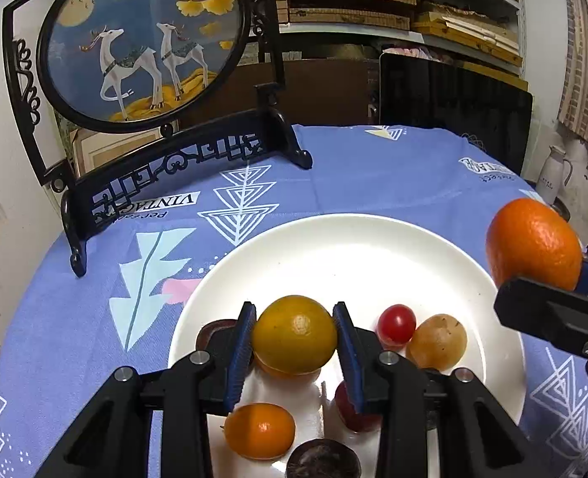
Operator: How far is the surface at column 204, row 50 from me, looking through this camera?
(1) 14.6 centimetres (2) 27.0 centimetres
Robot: (2) 27.0 centimetres
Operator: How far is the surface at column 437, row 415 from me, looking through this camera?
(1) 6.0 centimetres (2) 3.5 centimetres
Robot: (1) 6.0 centimetres
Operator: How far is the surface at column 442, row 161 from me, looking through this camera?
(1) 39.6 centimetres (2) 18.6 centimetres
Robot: (1) 39.6 centimetres
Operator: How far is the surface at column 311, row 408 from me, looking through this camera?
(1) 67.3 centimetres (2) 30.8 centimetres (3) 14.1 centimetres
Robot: (3) 14.1 centimetres
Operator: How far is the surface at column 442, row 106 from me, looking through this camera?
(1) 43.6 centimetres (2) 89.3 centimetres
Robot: (2) 89.3 centimetres
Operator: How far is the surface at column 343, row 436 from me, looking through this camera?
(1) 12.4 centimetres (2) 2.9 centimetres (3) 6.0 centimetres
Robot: (1) 12.4 centimetres
